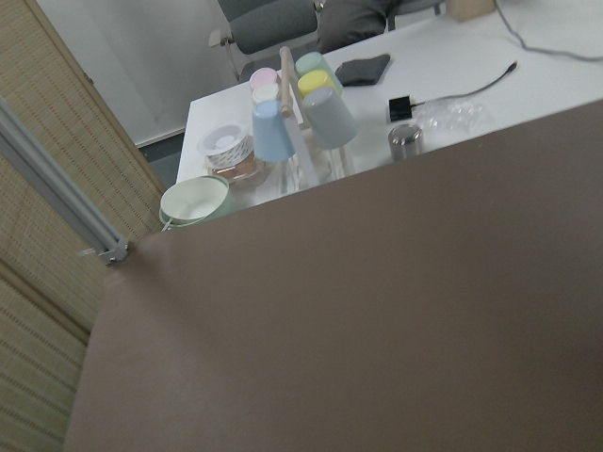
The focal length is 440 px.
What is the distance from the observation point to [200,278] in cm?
55.8

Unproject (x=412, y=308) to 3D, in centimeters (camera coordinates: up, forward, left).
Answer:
(-7.9, 43.4, -10.9)

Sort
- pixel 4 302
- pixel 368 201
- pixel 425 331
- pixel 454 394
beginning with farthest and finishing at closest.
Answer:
pixel 4 302 → pixel 368 201 → pixel 425 331 → pixel 454 394

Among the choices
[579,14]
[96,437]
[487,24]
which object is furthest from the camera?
[487,24]

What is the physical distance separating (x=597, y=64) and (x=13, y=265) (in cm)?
116.2

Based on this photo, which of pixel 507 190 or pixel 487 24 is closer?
pixel 507 190

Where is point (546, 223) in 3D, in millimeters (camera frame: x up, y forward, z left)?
(5, 454, -254)

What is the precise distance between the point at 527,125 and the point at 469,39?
21.08 inches

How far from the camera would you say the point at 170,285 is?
566mm

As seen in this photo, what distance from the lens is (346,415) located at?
1.246 ft

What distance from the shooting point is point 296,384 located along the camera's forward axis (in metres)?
0.415

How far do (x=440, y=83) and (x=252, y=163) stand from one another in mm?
423

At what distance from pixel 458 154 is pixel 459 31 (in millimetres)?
630

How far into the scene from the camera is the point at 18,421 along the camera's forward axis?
2.677 ft

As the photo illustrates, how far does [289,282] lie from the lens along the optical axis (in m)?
0.505

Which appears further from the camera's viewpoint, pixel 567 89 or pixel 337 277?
pixel 567 89

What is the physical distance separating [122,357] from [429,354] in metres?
0.343

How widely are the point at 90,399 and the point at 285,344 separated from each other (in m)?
0.226

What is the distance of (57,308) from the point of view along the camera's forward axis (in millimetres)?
945

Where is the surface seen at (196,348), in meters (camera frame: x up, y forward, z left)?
(-0.132, 0.481, 0.116)

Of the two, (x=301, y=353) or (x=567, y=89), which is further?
(x=567, y=89)

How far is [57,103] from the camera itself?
1105 mm

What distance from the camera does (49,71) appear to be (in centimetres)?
109.7
